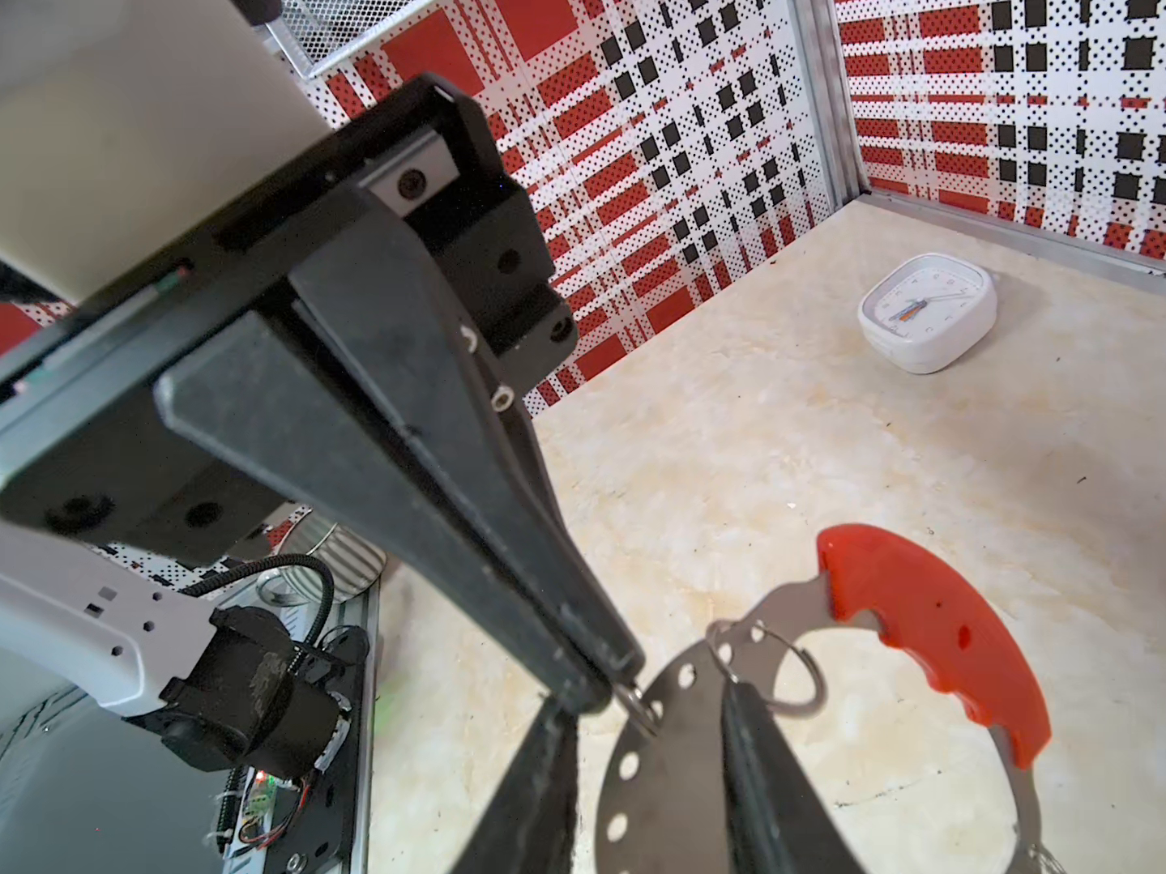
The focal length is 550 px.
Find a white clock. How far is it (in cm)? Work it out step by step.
Position in the image: (927, 313)
Opposite edges: (897, 269), (964, 351)
Apparent span = √((964 - 897)² + (351 - 269)²) = 106 px
True span ≈ 9.5 cm
Distance = focal length × true span / apparent span = 550 × 9.5 / 106 = 49.3 cm
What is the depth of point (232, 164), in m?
0.094
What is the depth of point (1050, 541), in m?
0.334
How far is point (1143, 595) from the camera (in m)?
0.296
